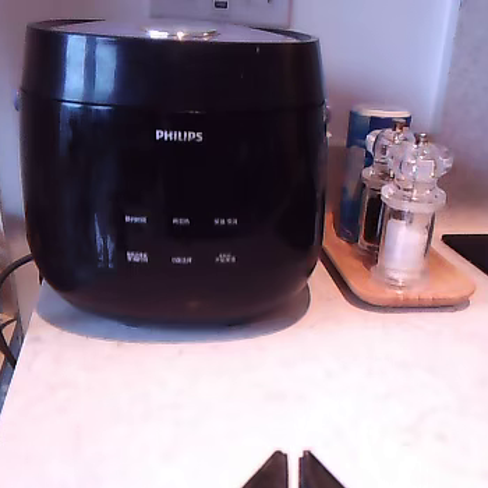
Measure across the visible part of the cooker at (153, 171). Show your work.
Real span ≈ 21.7 cm
Edge pixels: (21, 171), (325, 171)
Span in the image = 325 - 21 = 304 px
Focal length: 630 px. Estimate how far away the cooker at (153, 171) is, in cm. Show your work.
Distance = focal length × real span / span in the image = 630 × 21.7 / 304 = 45.0 cm
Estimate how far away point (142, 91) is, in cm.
39.1
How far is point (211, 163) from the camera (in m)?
0.41
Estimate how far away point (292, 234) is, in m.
0.47
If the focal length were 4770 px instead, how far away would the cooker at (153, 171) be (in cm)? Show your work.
Distance = focal length × real span / span in the image = 4770 × 21.7 / 304 = 340.5 cm
